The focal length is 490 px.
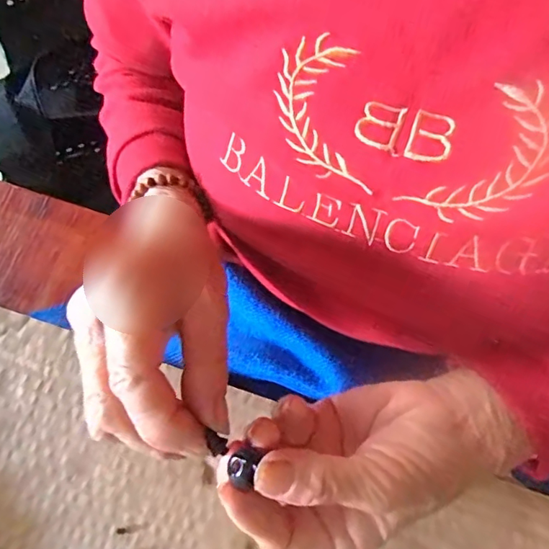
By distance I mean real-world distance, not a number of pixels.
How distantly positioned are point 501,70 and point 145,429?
0.560 ft

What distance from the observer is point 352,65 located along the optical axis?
17.3 centimetres

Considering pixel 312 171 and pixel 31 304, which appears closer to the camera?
pixel 312 171

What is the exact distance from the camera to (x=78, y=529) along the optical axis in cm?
26.9

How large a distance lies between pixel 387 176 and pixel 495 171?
0.127ft

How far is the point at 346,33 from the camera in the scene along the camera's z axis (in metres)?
0.165

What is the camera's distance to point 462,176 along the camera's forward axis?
0.192 m

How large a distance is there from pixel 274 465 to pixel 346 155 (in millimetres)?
129

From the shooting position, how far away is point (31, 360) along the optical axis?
0.300 m

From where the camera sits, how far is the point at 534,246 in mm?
210

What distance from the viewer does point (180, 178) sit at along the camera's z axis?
0.270 metres

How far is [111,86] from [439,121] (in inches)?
9.21

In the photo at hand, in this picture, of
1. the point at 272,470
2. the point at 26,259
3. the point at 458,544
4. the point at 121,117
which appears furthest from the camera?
the point at 26,259

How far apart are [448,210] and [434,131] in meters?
0.033

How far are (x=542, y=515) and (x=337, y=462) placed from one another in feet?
0.511

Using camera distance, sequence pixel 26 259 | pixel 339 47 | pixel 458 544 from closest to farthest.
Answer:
pixel 339 47 < pixel 458 544 < pixel 26 259

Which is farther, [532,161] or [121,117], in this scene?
[121,117]

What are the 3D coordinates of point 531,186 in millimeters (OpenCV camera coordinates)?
(93, -32, 186)

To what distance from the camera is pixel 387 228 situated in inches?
8.75

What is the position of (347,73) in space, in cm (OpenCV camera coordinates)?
(2.6, -7.1, 17.7)

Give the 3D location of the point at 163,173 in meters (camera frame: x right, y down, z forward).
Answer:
(-0.061, -0.055, 0.267)

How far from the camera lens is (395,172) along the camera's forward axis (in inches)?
7.86

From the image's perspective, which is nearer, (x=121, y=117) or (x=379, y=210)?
(x=379, y=210)
